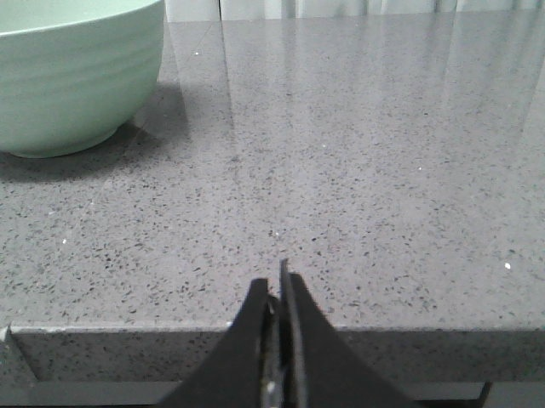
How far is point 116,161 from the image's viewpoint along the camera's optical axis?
30.3cm

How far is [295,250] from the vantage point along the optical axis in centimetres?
21.6

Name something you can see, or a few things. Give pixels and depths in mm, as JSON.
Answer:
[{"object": "bowl", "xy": [72, 76], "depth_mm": 249}]

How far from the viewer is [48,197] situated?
26.6cm

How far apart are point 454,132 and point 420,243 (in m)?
0.143

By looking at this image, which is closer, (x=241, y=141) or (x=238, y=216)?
(x=238, y=216)

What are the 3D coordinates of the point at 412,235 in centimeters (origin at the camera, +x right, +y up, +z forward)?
(7.5, -2.2, 22.2)

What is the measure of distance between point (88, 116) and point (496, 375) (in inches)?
10.57

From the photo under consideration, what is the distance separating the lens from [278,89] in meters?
0.418

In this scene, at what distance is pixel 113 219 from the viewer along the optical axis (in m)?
0.243

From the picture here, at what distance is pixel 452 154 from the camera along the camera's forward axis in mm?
293

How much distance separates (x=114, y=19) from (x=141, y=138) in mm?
103

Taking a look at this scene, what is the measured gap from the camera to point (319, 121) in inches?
13.73

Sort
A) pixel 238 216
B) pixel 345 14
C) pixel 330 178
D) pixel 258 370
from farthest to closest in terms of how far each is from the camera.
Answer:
pixel 345 14 > pixel 330 178 > pixel 238 216 > pixel 258 370

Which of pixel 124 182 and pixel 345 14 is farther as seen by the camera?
pixel 345 14

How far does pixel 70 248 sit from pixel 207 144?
5.20 inches

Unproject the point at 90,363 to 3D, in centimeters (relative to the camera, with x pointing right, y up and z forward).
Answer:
(-7.9, -7.4, 18.6)

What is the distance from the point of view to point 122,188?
0.894ft
